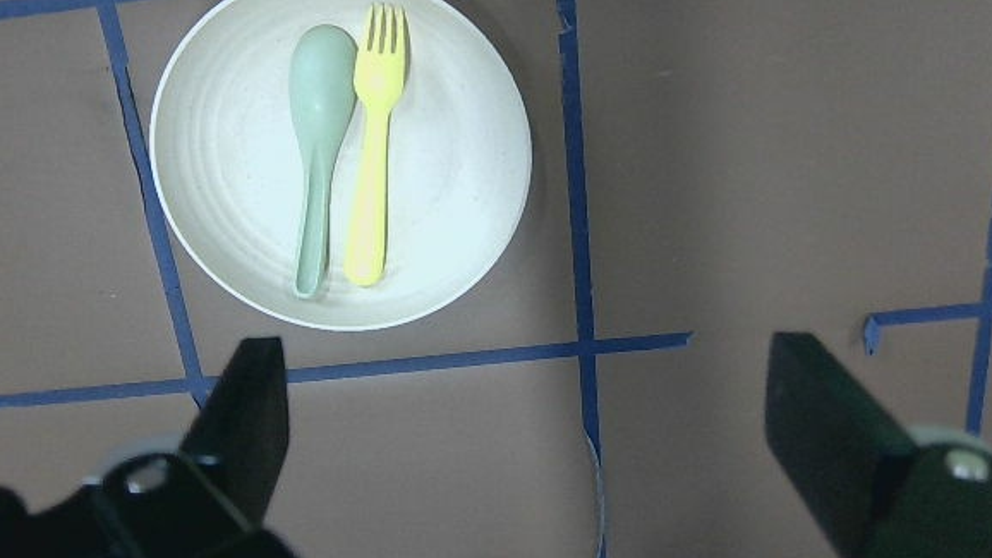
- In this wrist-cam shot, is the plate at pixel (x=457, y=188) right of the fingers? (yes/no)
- no
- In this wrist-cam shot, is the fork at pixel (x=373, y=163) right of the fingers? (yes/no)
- no
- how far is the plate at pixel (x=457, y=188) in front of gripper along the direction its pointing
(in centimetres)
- around 28.8 cm
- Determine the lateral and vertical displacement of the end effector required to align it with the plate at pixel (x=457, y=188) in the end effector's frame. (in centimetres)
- 2.3 cm to the left / 3.7 cm down
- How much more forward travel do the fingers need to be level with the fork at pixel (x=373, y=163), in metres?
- around 0.275 m
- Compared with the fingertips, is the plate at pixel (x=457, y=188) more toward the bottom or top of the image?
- top
